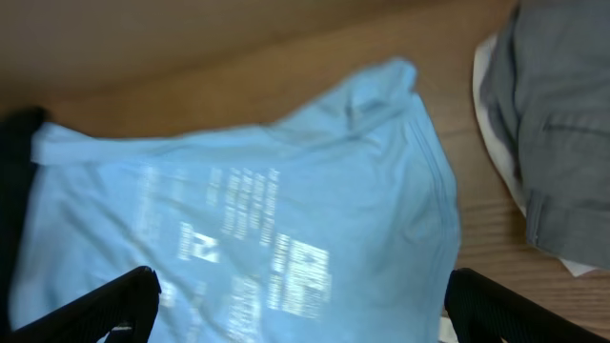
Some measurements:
Input: Tell me which way, left or right, the TCP should go for the pale blue cloth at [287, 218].
Output: The answer is left.
Input: What's the approach distance from the fingertips to the pale blue cloth?
Output: About 28.3 cm along the axis.
